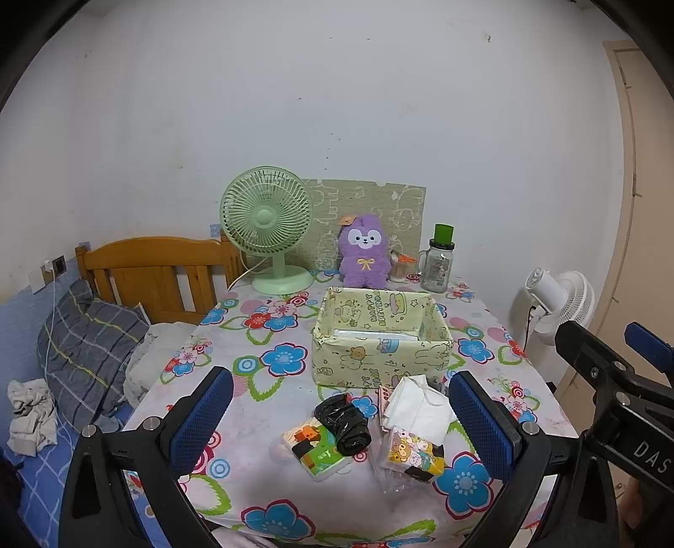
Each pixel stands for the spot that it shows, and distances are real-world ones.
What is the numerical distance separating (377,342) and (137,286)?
1.01 metres

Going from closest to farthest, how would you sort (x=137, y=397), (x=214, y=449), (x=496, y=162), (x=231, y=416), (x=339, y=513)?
1. (x=339, y=513)
2. (x=214, y=449)
3. (x=231, y=416)
4. (x=137, y=397)
5. (x=496, y=162)

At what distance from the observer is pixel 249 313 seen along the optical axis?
565 mm

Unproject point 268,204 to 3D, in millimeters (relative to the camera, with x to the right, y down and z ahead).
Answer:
(-154, -194, 520)

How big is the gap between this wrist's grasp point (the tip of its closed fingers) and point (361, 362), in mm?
226

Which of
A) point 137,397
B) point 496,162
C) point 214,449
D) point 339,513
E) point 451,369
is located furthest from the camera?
point 496,162

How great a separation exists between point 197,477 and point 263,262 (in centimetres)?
67.7

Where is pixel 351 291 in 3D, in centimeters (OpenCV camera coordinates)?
(2.0, -0.6, 46.6)

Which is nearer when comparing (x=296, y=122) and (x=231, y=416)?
(x=231, y=416)

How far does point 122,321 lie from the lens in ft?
2.35

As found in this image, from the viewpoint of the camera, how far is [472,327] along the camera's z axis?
0.53 metres

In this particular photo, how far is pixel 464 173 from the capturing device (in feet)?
2.21

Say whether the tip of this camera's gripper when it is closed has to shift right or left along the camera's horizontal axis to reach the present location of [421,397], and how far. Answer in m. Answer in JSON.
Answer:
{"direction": "right", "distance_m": 0.101}

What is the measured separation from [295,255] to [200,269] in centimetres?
34.1

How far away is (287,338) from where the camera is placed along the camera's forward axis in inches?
19.32

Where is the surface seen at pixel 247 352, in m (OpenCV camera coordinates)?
(-0.167, 0.106, 0.445)

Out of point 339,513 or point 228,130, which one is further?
point 228,130

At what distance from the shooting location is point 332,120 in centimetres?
62.3

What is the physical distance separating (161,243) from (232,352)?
604 millimetres

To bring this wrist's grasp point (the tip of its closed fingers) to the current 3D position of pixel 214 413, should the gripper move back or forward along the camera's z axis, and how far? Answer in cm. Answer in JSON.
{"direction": "back", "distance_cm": 4.4}

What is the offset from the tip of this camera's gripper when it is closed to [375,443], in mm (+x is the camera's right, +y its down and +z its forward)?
(43, 142, 139)

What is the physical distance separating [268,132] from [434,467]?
842 millimetres

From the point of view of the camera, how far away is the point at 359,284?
0.69 metres

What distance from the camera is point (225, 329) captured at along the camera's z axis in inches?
19.93

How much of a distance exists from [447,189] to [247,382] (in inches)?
29.07

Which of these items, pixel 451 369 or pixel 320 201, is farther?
pixel 320 201

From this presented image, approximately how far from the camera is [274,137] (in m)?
0.64
